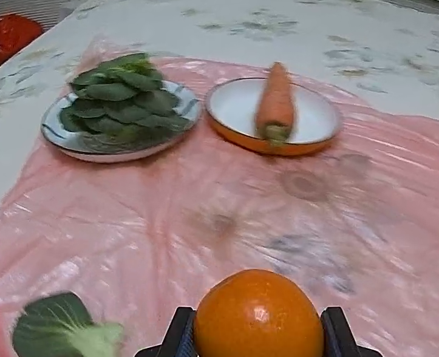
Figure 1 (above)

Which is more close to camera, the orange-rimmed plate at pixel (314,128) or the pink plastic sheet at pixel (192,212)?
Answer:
The pink plastic sheet
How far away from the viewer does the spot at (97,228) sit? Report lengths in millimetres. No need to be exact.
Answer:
Approx. 304 millimetres
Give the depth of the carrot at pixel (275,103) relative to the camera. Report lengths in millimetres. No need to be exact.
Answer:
Approx. 416 millimetres
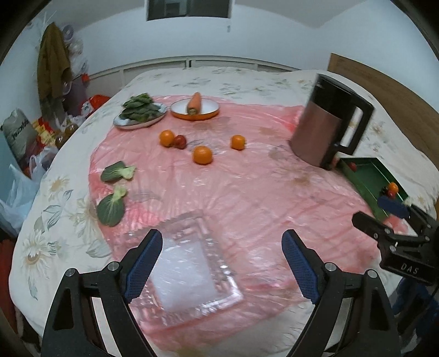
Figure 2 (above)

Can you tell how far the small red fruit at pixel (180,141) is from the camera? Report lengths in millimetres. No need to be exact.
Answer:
Approx. 376 millimetres
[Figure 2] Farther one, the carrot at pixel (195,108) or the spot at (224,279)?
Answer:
The carrot at pixel (195,108)
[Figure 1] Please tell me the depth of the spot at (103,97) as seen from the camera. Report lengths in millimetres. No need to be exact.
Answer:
Approx. 353 millimetres
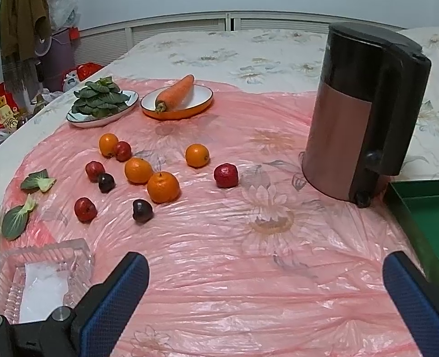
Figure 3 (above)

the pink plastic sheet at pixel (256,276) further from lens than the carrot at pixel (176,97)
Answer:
No
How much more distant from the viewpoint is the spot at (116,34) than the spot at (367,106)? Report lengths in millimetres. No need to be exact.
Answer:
Approx. 1651 millimetres
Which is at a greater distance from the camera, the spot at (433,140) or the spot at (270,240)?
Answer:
The spot at (433,140)
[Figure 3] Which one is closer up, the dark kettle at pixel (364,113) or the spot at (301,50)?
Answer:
The dark kettle at pixel (364,113)
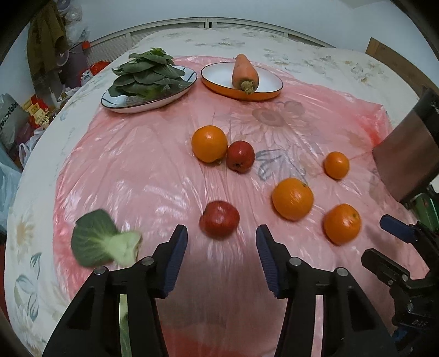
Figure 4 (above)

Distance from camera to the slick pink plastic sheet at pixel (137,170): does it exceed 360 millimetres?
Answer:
No
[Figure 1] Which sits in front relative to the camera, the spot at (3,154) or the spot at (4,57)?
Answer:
The spot at (3,154)
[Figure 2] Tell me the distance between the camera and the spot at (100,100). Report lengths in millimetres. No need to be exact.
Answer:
Approx. 1343 millimetres
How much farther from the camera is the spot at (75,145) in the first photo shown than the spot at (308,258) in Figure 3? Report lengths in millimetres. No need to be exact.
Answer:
104 millimetres
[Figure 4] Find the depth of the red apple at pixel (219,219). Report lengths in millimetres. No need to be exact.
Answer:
Approx. 133 millimetres
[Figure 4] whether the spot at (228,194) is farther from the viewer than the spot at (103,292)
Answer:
Yes
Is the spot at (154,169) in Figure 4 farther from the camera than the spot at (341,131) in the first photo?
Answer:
No
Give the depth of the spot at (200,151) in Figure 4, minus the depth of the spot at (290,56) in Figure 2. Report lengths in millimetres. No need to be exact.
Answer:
-1374 millimetres
